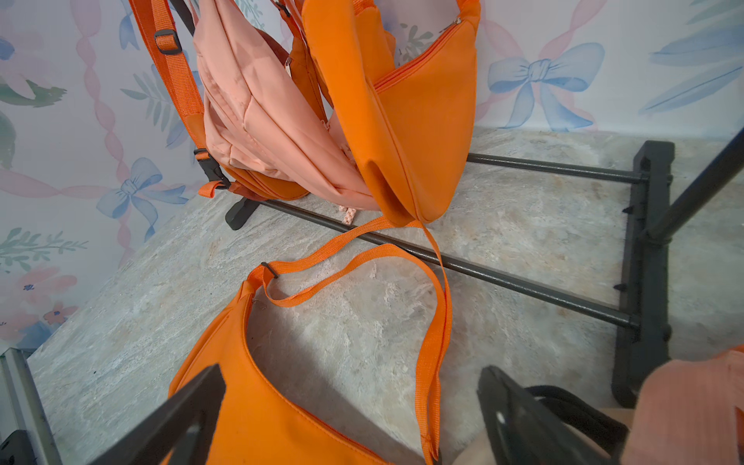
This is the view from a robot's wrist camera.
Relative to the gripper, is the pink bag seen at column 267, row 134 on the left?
yes
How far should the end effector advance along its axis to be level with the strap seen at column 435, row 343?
0.127 m
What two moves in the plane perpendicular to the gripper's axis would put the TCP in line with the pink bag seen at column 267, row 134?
left 0.081 m and up 0.057 m
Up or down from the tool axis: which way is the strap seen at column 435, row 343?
down
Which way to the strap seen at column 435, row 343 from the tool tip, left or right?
right
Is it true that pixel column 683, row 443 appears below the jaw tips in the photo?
yes
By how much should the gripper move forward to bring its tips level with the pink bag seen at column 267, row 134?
0.184 m
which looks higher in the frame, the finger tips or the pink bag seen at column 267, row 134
the pink bag seen at column 267, row 134
